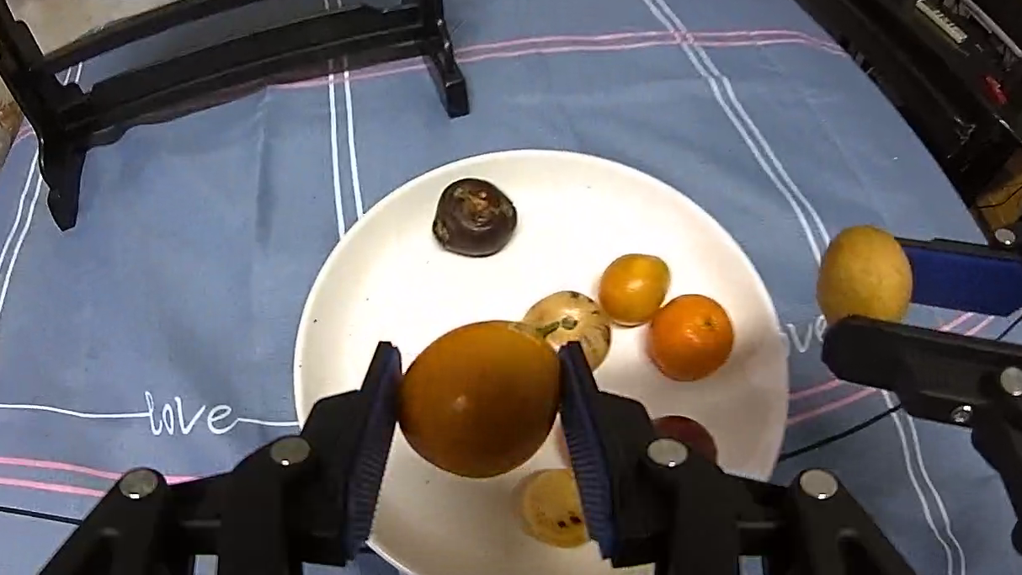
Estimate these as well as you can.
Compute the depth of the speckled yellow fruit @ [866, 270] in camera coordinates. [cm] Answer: 9.1 centimeters
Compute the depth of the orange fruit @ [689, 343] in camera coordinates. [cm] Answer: 23.8 centimeters
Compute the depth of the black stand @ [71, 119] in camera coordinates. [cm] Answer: 33.7 centimeters
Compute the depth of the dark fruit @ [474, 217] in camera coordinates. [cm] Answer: 28.9 centimeters
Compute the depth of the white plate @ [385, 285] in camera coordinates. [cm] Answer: 28.3 centimeters
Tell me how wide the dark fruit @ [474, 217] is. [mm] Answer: 45 millimeters
